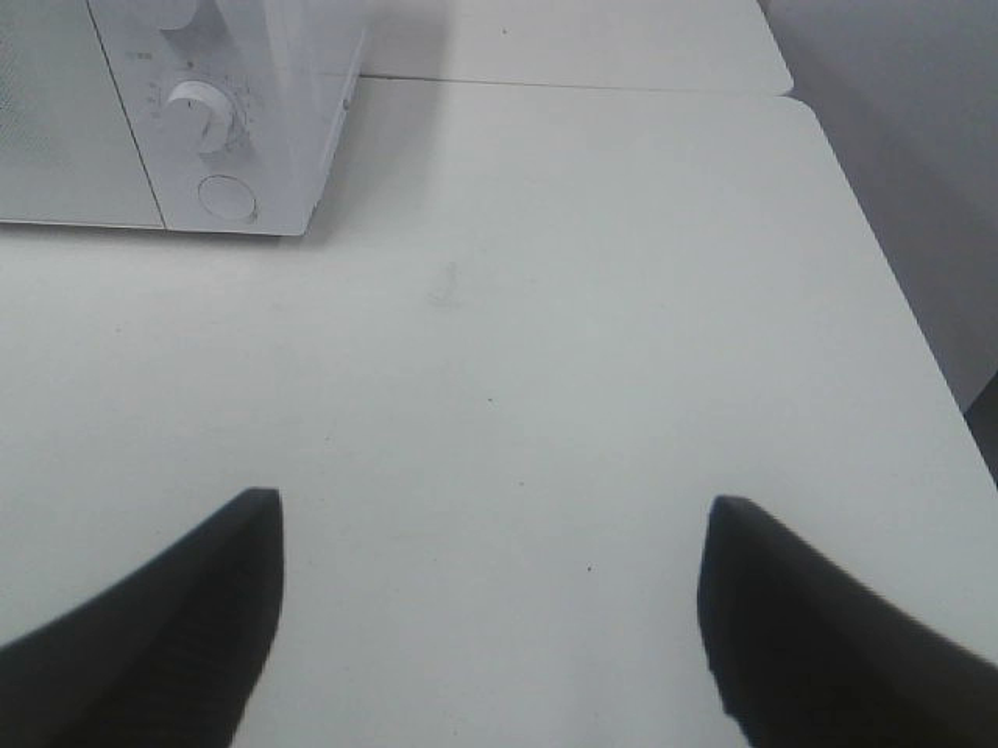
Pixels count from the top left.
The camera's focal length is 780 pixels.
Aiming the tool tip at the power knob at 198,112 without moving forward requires 158 millimetres to the left and 37 millimetres up.
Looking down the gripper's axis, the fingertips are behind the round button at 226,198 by 394 millimetres.
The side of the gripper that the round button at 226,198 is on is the left.
